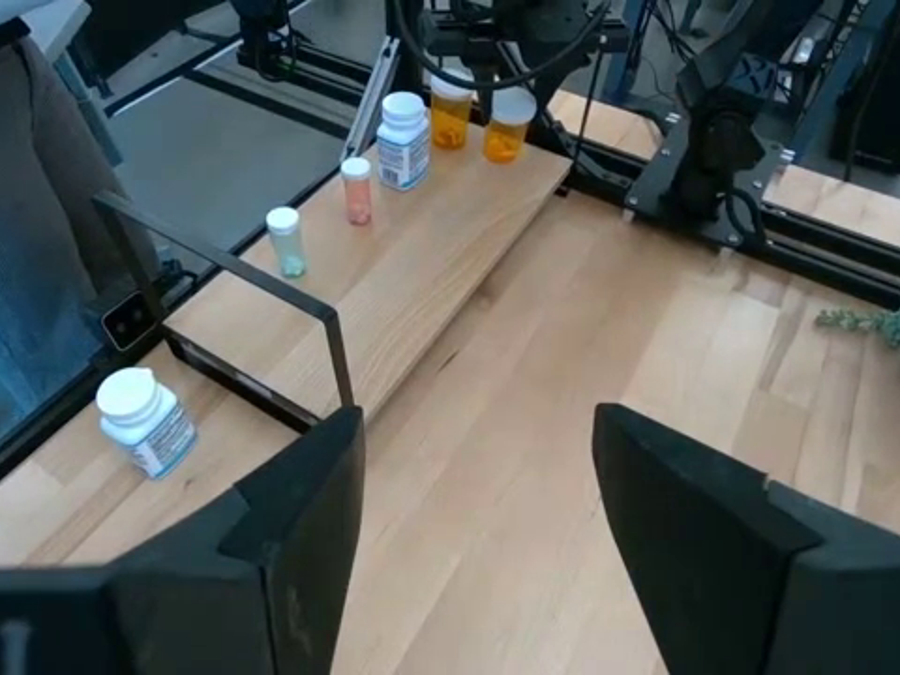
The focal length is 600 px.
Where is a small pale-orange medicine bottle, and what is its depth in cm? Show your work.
Location: (353, 169)
Edges: (356, 158), (356, 224)
Size in pixels = 224 - 158 = 66 px
Actual size ≈ 6.3 cm
Distance from the camera = focal length × actual size / size in pixels = 600 × 6.3 / 66 = 57.3 cm
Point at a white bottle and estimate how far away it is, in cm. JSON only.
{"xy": [145, 422], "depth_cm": 42.2}
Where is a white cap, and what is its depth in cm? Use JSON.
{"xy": [516, 105], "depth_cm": 58.3}
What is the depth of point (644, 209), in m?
0.641
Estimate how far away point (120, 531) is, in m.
0.437
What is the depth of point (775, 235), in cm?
64.4
